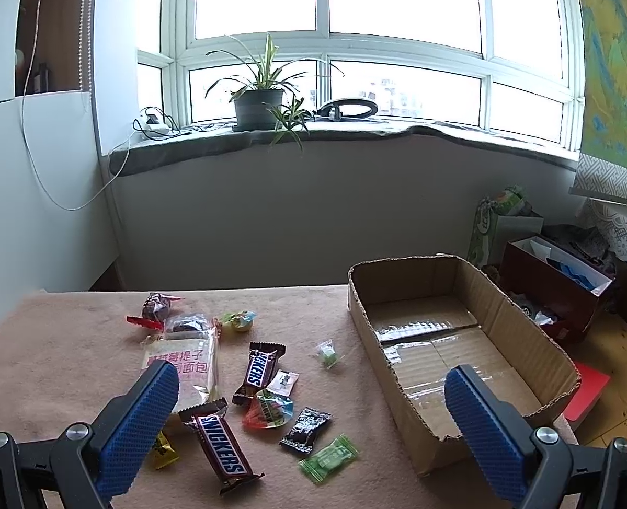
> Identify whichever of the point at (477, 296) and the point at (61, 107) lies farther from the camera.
The point at (61, 107)
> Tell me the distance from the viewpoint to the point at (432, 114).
1.505 m
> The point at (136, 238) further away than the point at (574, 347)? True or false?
True
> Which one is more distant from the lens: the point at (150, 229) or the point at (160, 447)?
The point at (150, 229)
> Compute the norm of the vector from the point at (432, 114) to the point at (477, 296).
1.442 m
